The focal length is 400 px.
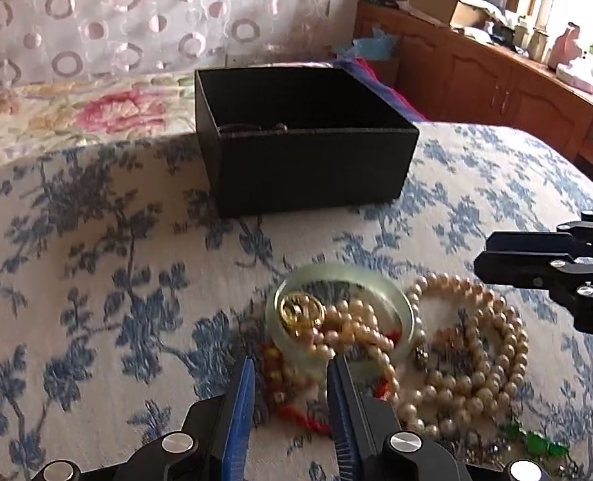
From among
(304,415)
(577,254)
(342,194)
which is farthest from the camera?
(342,194)

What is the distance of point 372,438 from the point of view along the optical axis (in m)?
0.08

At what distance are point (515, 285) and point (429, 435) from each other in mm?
89

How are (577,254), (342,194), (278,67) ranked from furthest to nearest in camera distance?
1. (278,67)
2. (342,194)
3. (577,254)

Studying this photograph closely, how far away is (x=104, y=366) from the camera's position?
0.16 metres

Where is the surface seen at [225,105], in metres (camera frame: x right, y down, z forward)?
(-0.057, -0.111, 0.306)

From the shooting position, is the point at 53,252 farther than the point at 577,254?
Yes

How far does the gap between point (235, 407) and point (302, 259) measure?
0.14 m

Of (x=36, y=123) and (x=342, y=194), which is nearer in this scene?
(x=342, y=194)

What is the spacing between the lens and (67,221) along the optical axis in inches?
8.87

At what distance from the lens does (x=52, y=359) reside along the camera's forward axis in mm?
152

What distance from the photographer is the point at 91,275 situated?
19.4cm

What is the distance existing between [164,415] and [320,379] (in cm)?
6.8

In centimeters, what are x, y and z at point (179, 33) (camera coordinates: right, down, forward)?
(-59.2, -107.8, 178.7)

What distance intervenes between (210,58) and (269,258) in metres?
2.04

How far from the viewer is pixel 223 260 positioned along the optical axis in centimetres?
21.4

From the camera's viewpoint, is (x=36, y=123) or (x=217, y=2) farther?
(x=217, y=2)

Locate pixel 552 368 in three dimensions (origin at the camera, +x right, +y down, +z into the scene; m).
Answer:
(0.143, 0.069, 0.179)

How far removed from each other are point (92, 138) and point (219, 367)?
0.91m

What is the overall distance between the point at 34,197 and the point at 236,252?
0.16 metres

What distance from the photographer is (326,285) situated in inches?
8.19

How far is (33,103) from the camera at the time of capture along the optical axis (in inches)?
39.26

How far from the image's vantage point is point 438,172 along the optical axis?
320 mm
